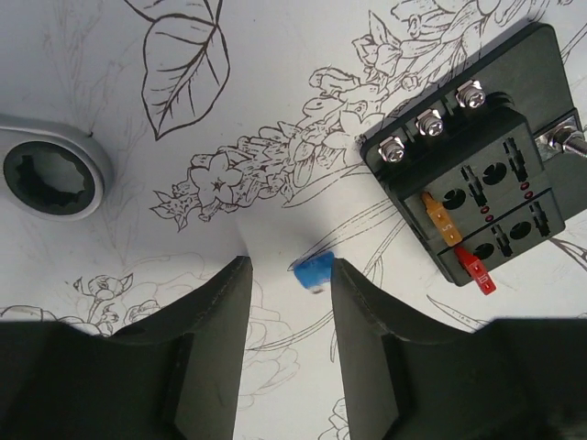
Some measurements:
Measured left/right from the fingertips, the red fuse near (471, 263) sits 2.7 in right.
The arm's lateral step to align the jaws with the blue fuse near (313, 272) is 0.6 in right.
